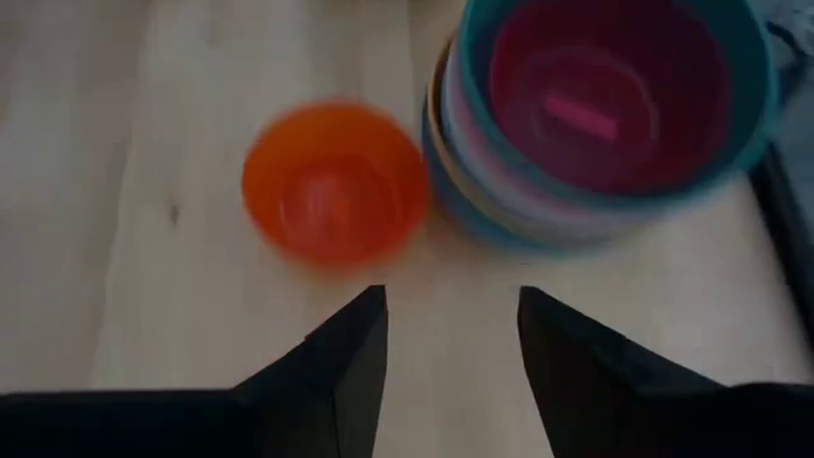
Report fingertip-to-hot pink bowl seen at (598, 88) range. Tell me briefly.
About 20.5 centimetres straight-line.
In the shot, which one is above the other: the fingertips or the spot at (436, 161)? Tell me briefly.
The spot at (436, 161) appears above the fingertips in the shot.
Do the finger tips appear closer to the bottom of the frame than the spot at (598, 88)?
Yes.
